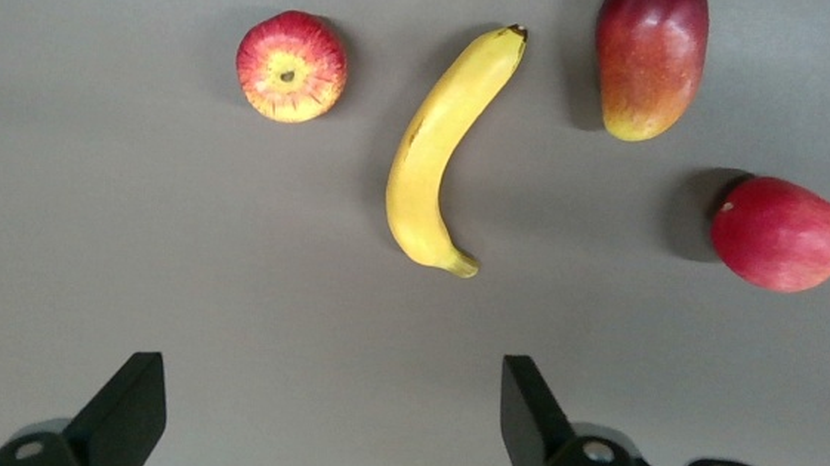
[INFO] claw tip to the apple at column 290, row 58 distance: 237 millimetres
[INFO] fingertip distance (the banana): 268 millimetres
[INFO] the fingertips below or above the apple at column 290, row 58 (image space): below
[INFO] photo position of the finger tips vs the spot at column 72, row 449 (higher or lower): higher
